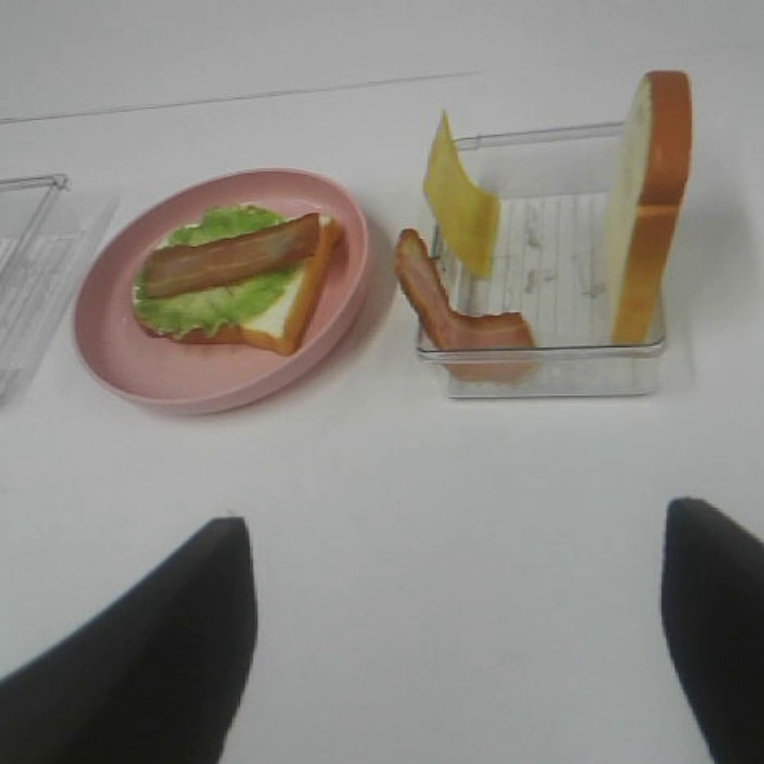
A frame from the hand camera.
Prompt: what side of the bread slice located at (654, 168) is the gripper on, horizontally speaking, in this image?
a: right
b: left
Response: b

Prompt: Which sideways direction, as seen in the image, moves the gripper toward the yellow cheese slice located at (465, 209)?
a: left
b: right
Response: b

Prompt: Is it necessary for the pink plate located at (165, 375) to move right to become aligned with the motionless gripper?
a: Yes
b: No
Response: a

